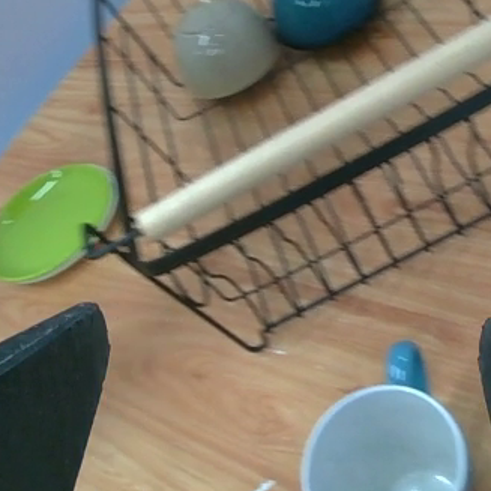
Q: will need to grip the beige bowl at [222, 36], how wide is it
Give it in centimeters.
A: My estimate is 10.1 cm.
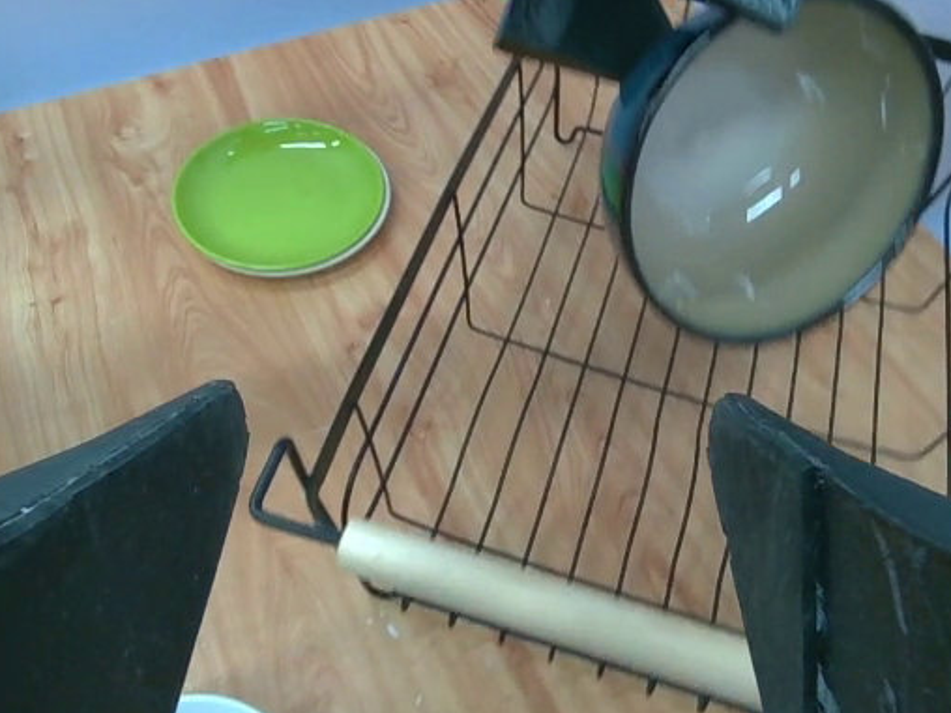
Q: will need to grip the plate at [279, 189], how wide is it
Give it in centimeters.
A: My estimate is 15.7 cm.
